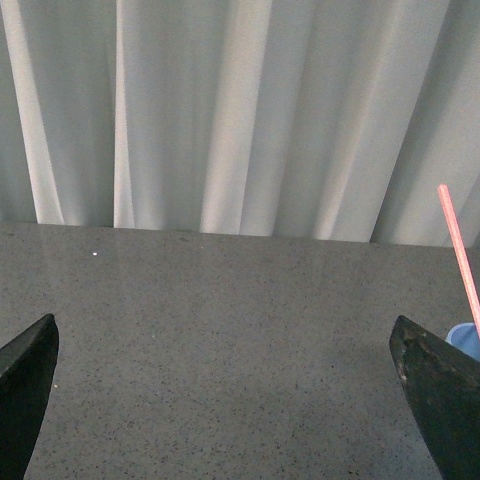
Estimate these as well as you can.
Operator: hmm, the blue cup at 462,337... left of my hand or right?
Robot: Right.
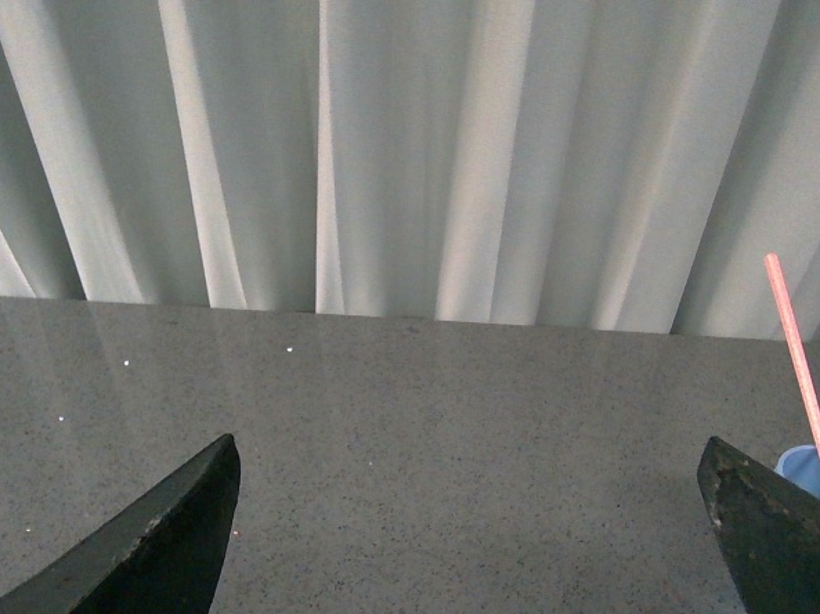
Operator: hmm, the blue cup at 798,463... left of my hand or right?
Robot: Right.
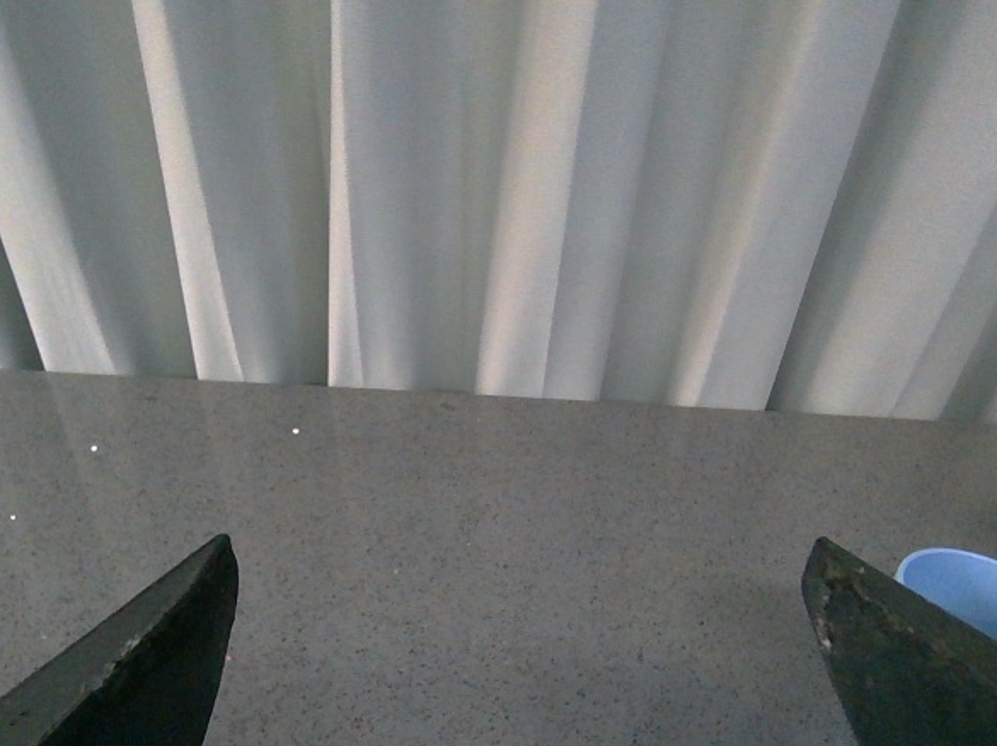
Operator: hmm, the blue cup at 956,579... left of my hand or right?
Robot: Right.
